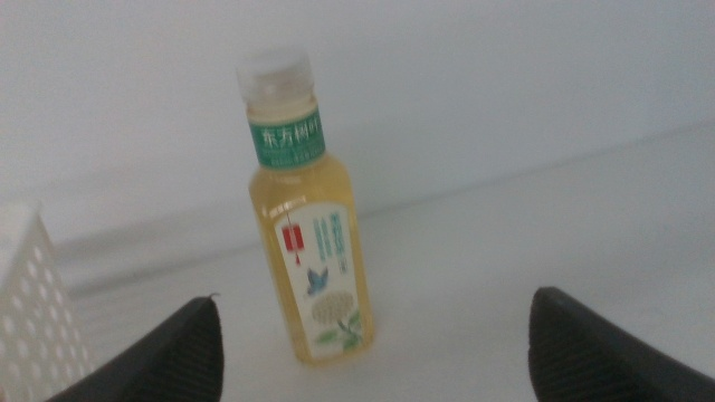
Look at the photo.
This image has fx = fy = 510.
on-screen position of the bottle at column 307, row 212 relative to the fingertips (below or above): above
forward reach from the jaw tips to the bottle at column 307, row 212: 17.4 centimeters
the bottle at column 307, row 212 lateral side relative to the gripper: left
